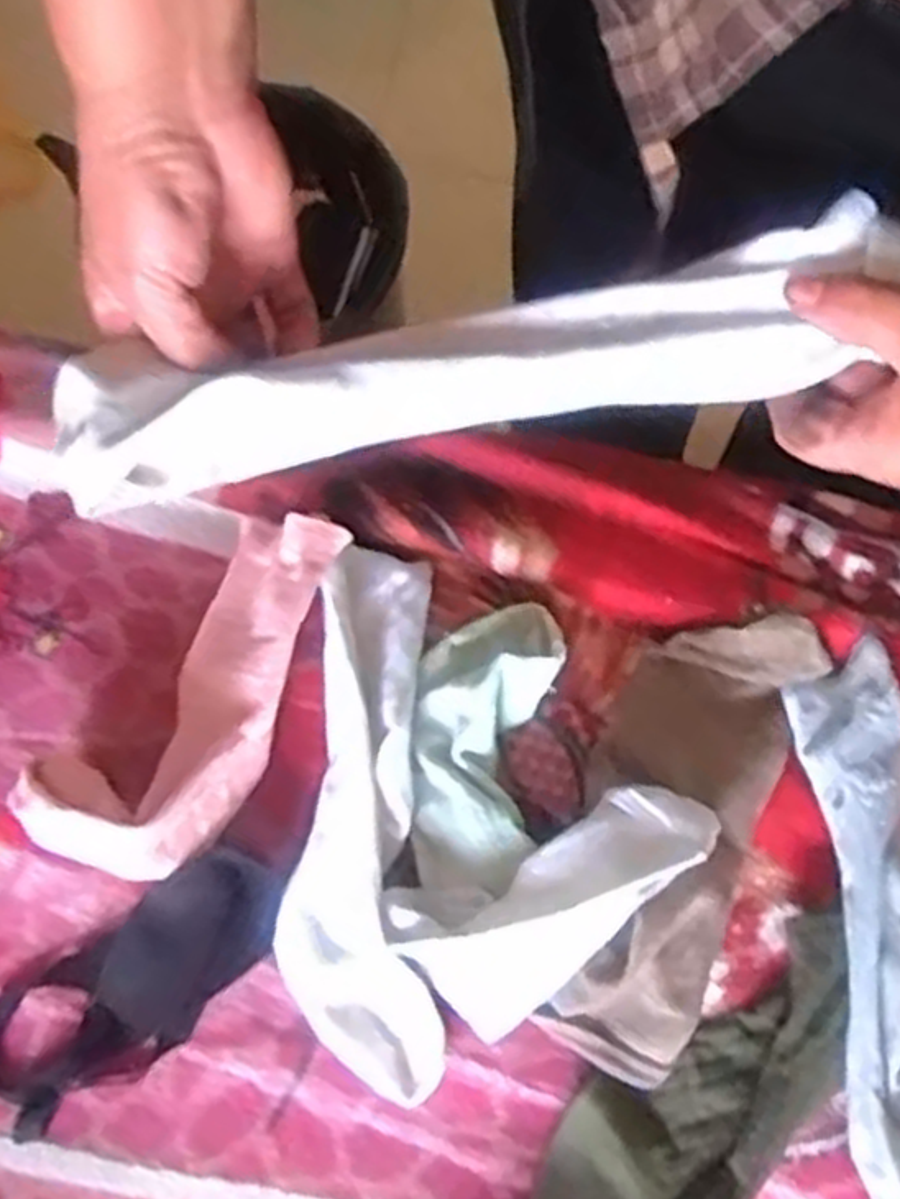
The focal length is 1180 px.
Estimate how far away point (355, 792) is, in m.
0.507
